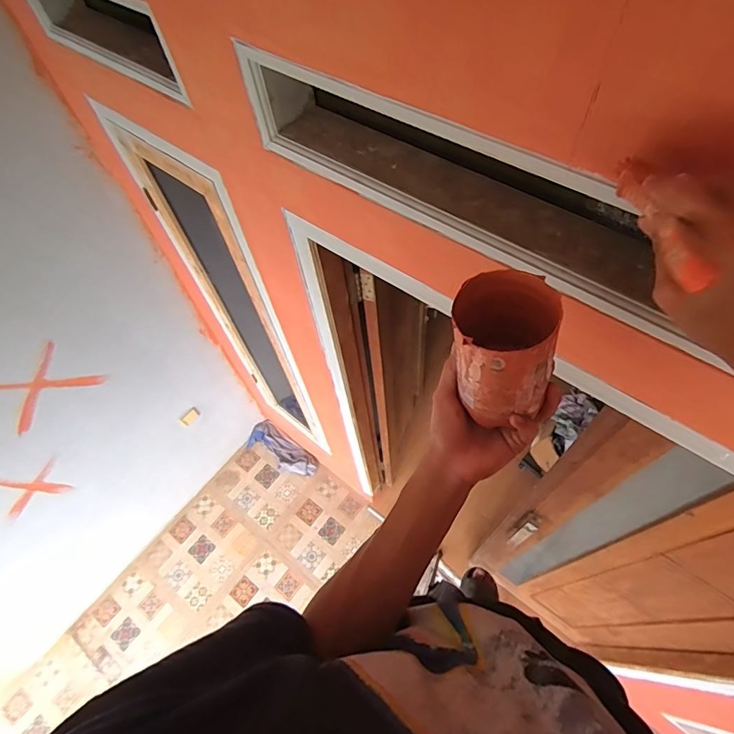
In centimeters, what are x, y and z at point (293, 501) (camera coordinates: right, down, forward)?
(-38.4, 70.4, 242.2)

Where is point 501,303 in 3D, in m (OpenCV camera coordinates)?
(0.108, -0.051, 0.361)

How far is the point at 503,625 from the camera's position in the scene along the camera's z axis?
38.5 cm

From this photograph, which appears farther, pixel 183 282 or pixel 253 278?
pixel 183 282

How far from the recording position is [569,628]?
1866mm

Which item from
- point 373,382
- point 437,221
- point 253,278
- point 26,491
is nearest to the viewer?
point 437,221

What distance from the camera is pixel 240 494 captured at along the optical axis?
8.203ft

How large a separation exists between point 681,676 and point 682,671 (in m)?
0.013

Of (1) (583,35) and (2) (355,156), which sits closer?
(1) (583,35)

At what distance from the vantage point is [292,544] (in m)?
2.393

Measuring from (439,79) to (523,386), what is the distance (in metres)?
0.326

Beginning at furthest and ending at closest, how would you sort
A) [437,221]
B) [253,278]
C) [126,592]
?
[126,592] → [253,278] → [437,221]

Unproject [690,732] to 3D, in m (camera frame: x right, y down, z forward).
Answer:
(1.070, 1.207, 1.518)

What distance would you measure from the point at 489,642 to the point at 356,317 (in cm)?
87.8

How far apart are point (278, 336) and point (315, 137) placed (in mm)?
889

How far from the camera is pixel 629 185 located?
0.307 metres

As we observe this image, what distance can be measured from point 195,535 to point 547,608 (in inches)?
67.06

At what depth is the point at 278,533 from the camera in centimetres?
236.8

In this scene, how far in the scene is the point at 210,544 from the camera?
237.2 centimetres

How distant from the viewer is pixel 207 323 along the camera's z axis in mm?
1874

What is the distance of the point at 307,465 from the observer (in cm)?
252.4

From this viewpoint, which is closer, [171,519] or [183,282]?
[183,282]

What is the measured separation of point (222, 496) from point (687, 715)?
2.130 metres
